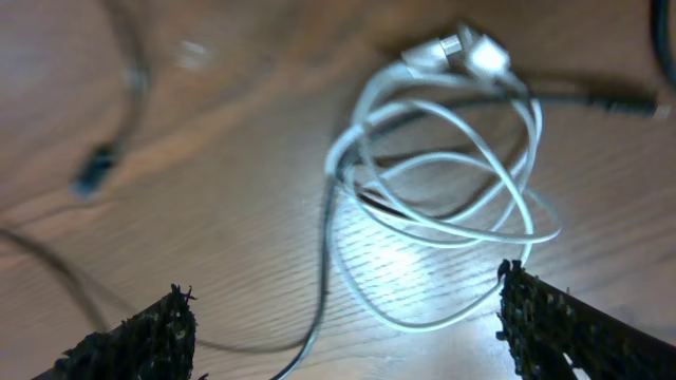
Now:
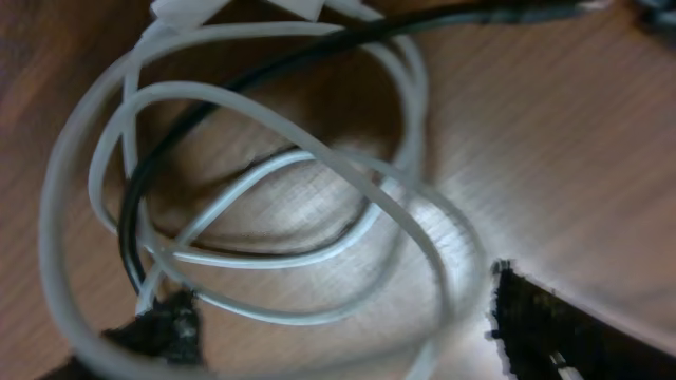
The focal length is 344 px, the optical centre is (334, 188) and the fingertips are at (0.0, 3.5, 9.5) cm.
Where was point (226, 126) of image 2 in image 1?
[409, 129]
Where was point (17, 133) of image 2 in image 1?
[310, 95]
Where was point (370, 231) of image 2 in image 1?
[477, 210]
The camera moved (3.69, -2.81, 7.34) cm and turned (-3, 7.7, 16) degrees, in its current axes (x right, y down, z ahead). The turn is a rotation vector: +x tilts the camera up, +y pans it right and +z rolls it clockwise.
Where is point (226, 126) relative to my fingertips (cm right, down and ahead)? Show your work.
Match in image 1: (409, 129)
Lens distortion: small
Without the rotation = (409, 129) rotated by (3, -7.7, -16) degrees = (341, 100)
Shift in x = 341 - 226 = 115 px
Pixels from centre = 341 - 334 = 7 px
Depth = (focal length * move right - pixels from centre * move ahead) / shift = (344 * 3.69 - 7 * 7.34) / 115 = (1269.36 - 51.38) / 115 = 1217.98 / 115 = 10.6 cm
Right of the camera = (x - centre x) * depth / focal length = (226 - 334) * 10.6 / 344 = -3.3 cm
Down from the camera = (y - centre y) * depth / focal length = (126 - 188) * 10.6 / 344 = -1.9 cm
Offset = (right, down, depth) - fingertips = (-3.3, -1.9, 10.6) - (0.0, 3.5, 9.5) = (-3.3, -5.4, 1.1) cm
Would closing now pinch that exact spot? no
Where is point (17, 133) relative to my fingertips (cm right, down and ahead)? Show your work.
Match in image 1: (310, 95)
Lens distortion: small
Without the rotation = (310, 95) rotated by (3, -7.7, -16) degrees = (234, 90)
Shift in x = 234 - 17 = 217 px
Pixels from centre = 234 - 334 = -100 px
Depth = (focal length * move right - pixels from centre * move ahead) / shift = (344 * 3.69 - (-100) * 7.34) / 217 = (1269.36 - (-734)) / 217 = 2003.36 / 217 = 9.2 cm
Right of the camera = (x - centre x) * depth / focal length = (17 - 334) * 9.2 / 344 = -8.5 cm
Down from the camera = (y - centre y) * depth / focal length = (133 - 188) * 9.2 / 344 = -1.5 cm
Offset = (right, down, depth) - fingertips = (-8.5, -1.5, 9.2) - (0.0, 3.5, 9.5) = (-8.5, -5.0, -0.3) cm
Would closing now pinch that exact spot? no
